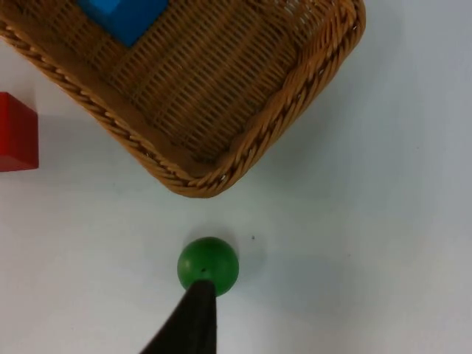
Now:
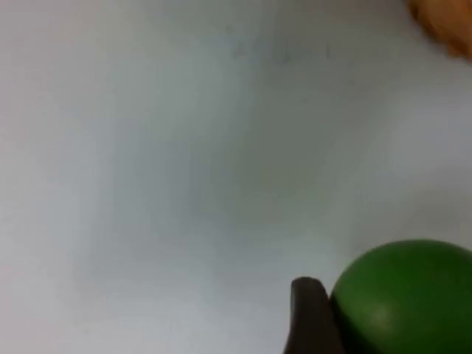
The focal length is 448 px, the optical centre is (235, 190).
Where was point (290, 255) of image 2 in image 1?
[159, 270]
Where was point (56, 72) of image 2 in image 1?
[41, 215]
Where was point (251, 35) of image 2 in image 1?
[119, 177]
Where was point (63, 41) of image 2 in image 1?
[42, 201]
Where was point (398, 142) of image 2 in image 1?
[196, 206]
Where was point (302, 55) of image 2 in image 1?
[142, 180]
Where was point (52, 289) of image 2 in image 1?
[53, 312]
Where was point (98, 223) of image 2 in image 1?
[68, 276]
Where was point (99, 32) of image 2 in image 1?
[56, 194]
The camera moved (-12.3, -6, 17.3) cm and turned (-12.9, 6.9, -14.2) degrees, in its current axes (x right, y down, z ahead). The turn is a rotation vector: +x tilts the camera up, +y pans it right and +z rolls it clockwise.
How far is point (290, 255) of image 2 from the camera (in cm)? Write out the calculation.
Match in image 1: (159, 270)
Lens distortion: small
With the camera's turn undone = (159, 270) rotated by (12.9, -6.9, 14.2) degrees = (98, 142)
Shift in x = 98 - 290 = -192 px
Pixels from centre = 98 - 235 = -137 px
Depth = (focal length * move right - pixels from centre * move ahead) / shift = (448 * (-12.3) - (-137) * 17.3) / (-192) = (-5510.4 - (-2370.1)) / (-192) = -3140.3 / (-192) = 16.4 cm
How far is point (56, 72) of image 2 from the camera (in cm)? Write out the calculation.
Match in image 1: (41, 215)
Lens distortion: small
With the camera's turn undone = (41, 215) rotated by (12.9, -6.9, 14.2) degrees = (-20, 52)
Shift in x = -20 - 56 = -76 px
Pixels from centre = -20 - 235 = -255 px
Depth = (focal length * move right - pixels from centre * move ahead) / shift = (448 * (-12.3) - (-255) * 17.3) / (-76) = (-5510.4 - (-4411.5)) / (-76) = -1098.9 / (-76) = 14.5 cm
